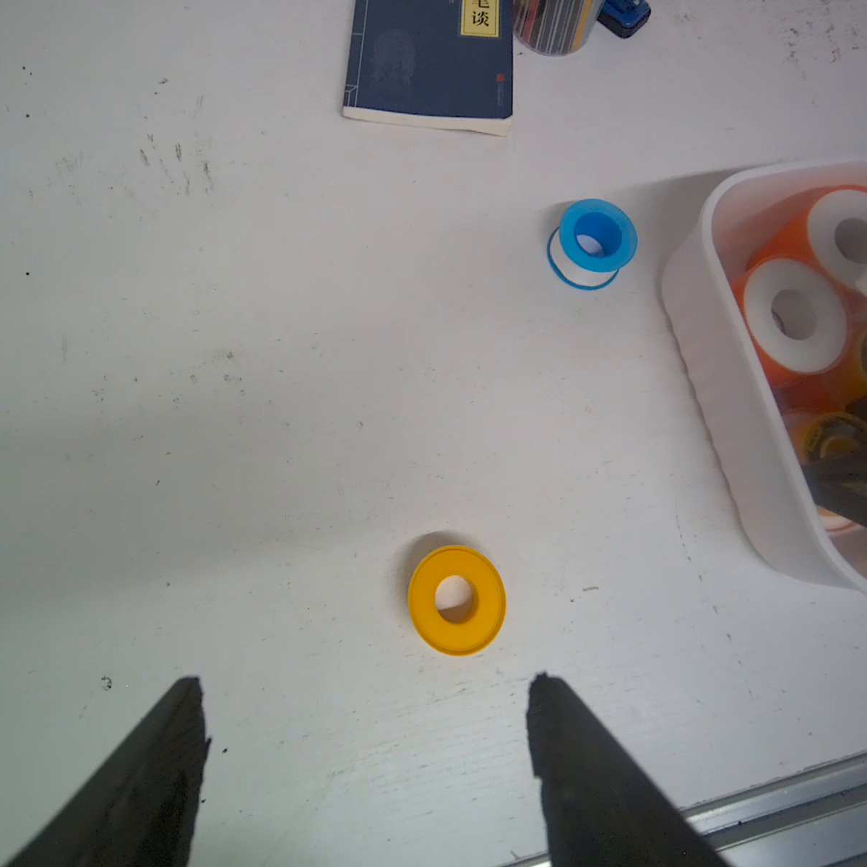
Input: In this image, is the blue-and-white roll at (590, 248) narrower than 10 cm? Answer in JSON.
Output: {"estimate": true}
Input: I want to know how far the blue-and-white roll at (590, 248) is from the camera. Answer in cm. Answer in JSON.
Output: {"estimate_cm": 35}
